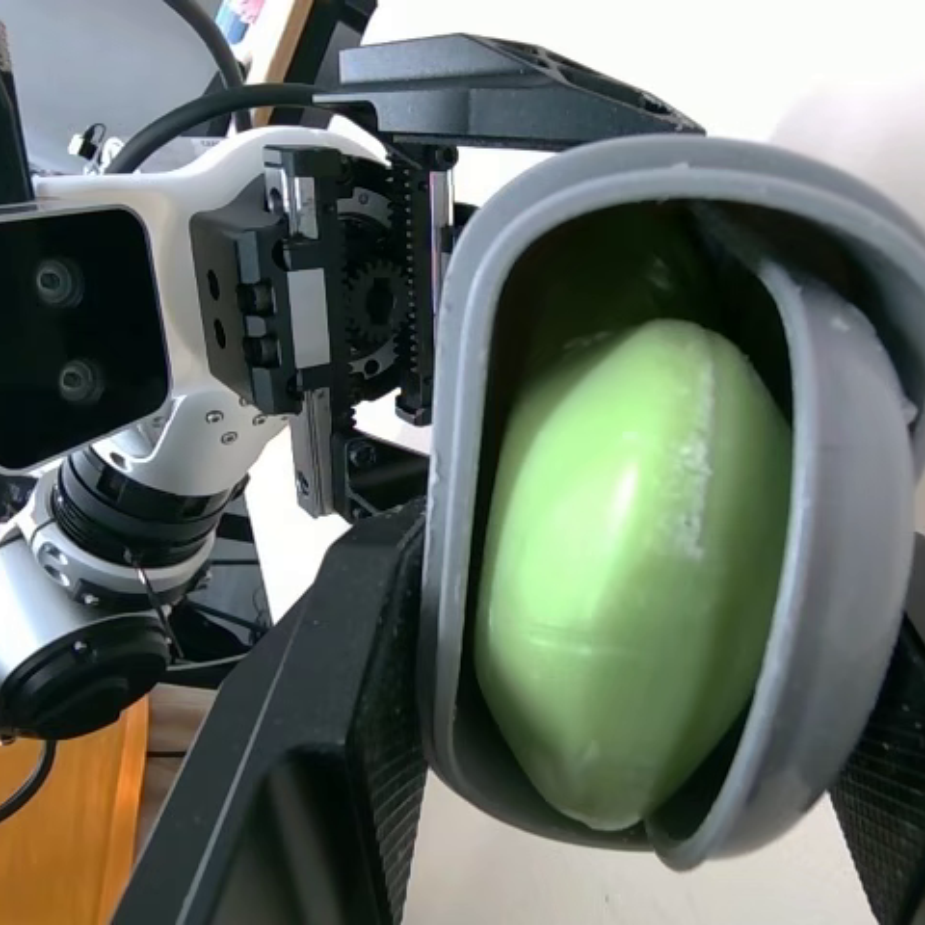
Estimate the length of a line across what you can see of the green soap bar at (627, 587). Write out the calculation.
Actual size ≈ 4.4 cm
Edge pixels: (592, 826), (667, 321)
Size in the image = sqrt((667 - 592)^2 + (826 - 321)^2) = 511 px
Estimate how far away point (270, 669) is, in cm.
6.2
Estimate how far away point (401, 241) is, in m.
0.17
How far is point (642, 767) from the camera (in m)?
0.06
